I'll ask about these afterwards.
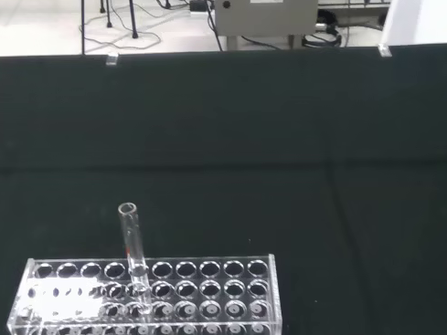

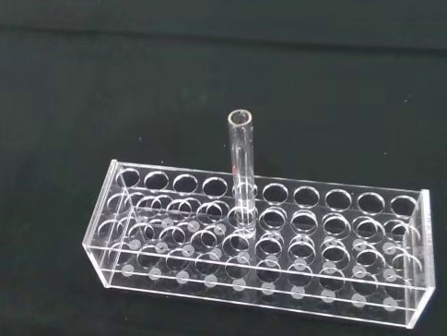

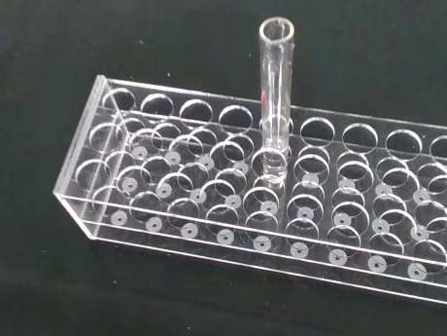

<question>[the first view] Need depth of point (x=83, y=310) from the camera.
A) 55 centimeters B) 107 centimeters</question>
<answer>A</answer>
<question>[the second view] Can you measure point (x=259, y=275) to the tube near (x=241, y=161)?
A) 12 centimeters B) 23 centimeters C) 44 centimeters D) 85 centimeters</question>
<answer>A</answer>
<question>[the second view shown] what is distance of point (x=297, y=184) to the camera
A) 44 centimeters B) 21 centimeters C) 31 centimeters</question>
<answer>A</answer>
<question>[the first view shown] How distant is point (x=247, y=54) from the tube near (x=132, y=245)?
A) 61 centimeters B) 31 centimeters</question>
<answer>A</answer>
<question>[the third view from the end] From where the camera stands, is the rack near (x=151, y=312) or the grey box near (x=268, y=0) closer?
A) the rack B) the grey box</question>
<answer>A</answer>
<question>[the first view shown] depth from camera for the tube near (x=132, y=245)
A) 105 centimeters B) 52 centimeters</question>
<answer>B</answer>
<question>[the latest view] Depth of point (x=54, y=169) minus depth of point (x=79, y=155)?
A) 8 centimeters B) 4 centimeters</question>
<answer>A</answer>
